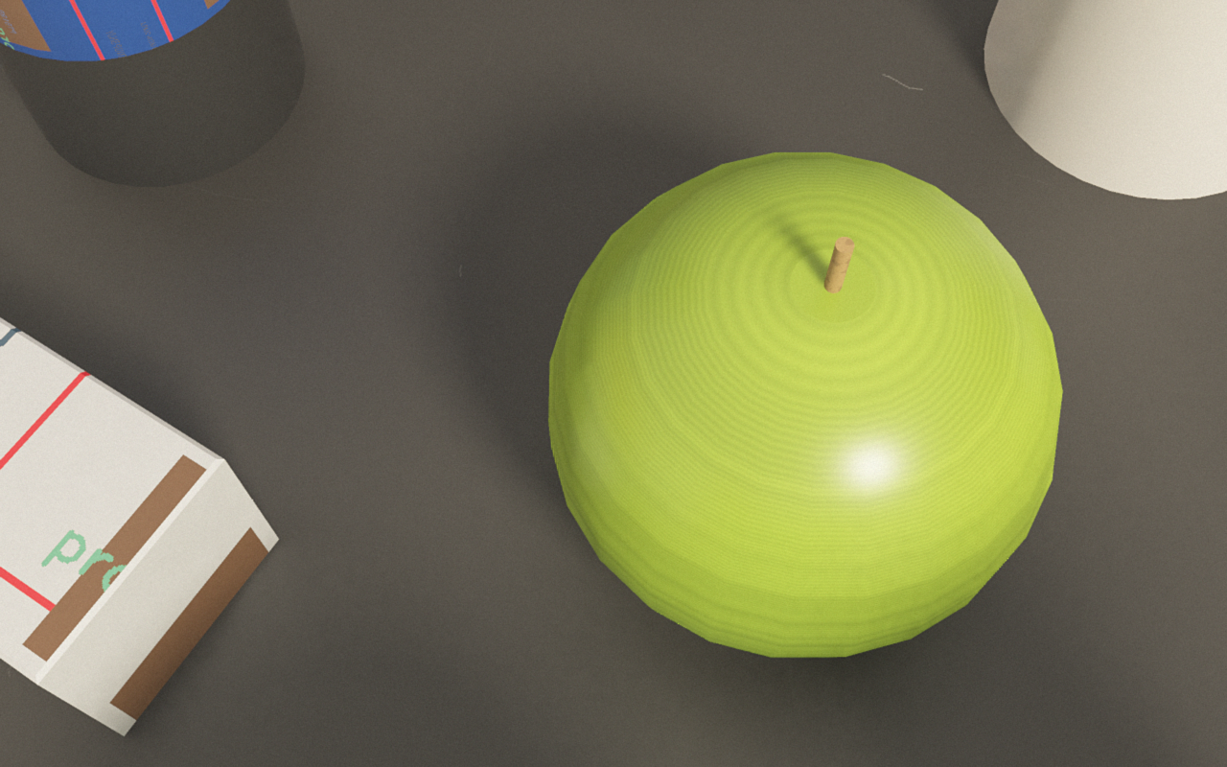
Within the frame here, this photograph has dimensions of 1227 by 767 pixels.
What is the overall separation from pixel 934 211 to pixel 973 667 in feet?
0.286

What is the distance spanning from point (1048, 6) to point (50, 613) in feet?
0.692

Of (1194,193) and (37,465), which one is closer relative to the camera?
(37,465)

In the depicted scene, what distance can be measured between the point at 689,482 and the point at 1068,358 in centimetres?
11.5

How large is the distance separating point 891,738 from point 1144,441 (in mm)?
78

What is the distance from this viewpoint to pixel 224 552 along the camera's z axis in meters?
0.221

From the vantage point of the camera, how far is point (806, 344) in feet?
0.566

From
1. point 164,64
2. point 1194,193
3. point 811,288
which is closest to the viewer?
point 811,288

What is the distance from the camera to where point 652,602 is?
19.6 centimetres

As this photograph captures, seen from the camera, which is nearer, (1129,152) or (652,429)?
(652,429)

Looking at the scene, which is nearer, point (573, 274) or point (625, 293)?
point (625, 293)

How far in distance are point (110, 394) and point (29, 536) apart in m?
0.026

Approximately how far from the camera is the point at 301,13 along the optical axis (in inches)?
11.64

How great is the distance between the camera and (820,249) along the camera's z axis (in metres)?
0.178

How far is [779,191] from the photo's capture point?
0.187 m

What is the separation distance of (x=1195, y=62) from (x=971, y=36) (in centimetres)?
6.5

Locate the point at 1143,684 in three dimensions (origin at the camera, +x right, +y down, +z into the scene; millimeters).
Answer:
(93, 53, 226)

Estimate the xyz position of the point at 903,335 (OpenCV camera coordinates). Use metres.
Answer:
(0.039, -0.007, 0.174)

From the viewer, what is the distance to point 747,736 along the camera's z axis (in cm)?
22.2

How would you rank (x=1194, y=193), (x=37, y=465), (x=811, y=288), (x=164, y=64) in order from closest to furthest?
(x=811, y=288) < (x=37, y=465) < (x=164, y=64) < (x=1194, y=193)

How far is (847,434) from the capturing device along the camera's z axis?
170mm

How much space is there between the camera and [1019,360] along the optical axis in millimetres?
181

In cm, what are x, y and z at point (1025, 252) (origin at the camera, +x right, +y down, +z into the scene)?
(8.6, -2.7, 26.7)
